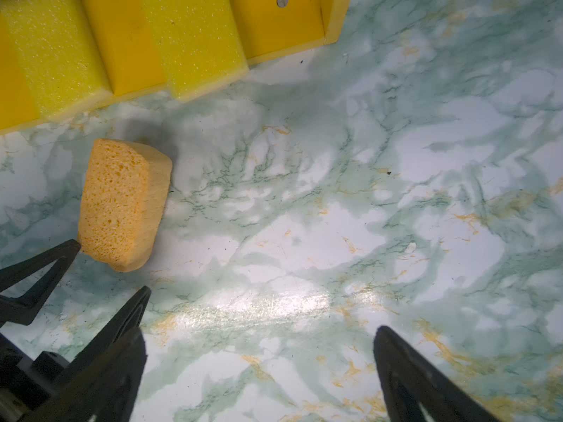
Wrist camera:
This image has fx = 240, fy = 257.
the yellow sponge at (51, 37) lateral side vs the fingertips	Left
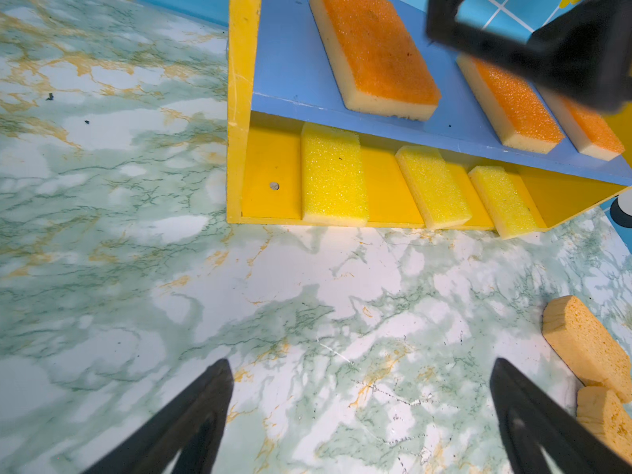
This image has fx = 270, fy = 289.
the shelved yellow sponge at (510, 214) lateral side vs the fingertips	Right
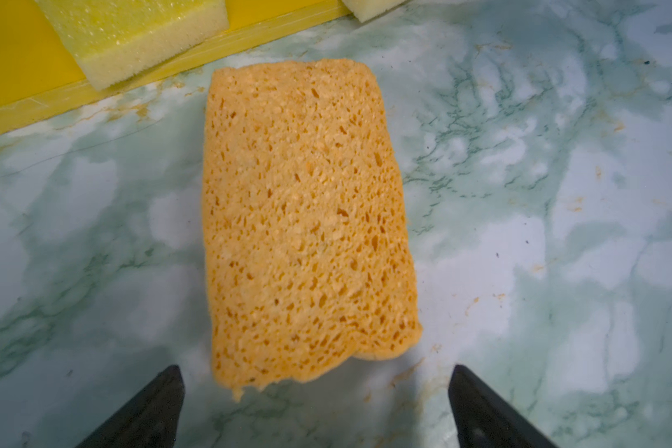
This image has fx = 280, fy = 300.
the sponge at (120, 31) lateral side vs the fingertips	Left
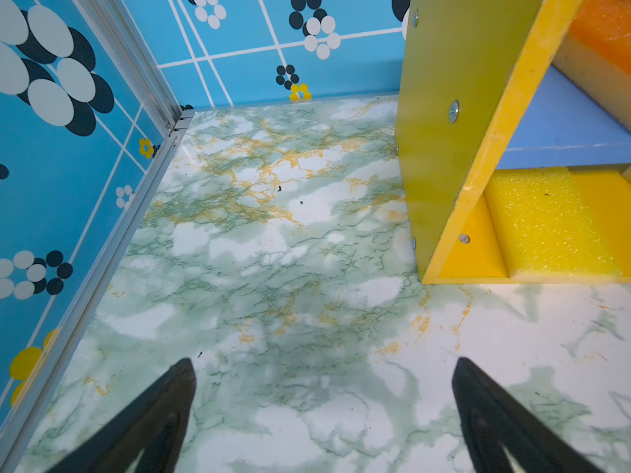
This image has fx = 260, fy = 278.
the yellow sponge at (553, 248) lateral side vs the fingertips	Right
